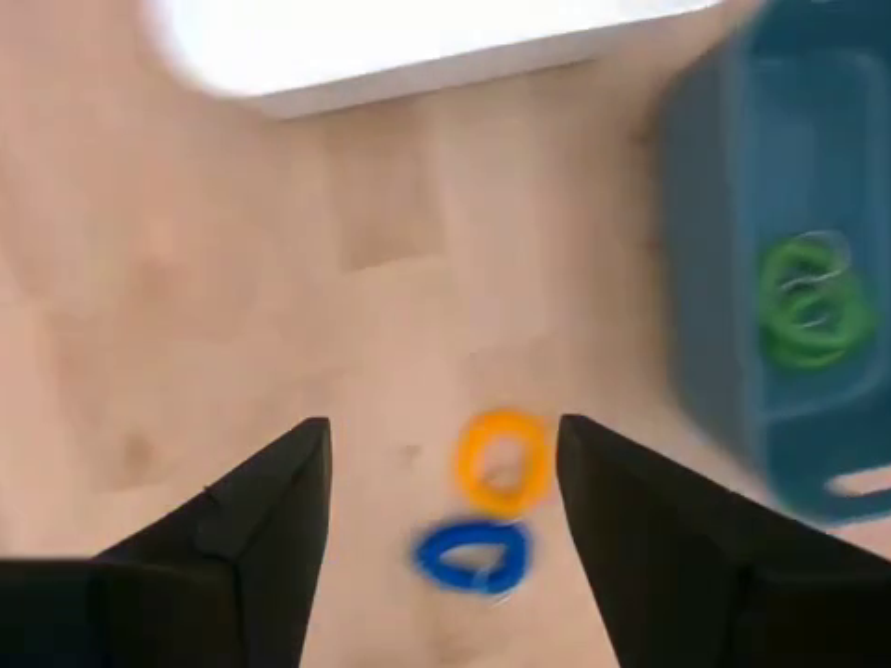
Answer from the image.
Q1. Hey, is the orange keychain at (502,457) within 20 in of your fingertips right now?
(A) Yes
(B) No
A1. (A)

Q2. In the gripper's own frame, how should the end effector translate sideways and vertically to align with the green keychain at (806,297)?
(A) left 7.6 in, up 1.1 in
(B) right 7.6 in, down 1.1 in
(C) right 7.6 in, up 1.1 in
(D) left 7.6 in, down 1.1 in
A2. (B)

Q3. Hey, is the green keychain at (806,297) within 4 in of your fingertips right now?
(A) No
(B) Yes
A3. (A)

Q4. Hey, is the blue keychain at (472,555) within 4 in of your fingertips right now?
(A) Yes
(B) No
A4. (B)

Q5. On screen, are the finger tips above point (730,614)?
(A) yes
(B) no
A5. (A)

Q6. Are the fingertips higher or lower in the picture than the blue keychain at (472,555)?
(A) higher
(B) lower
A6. (A)

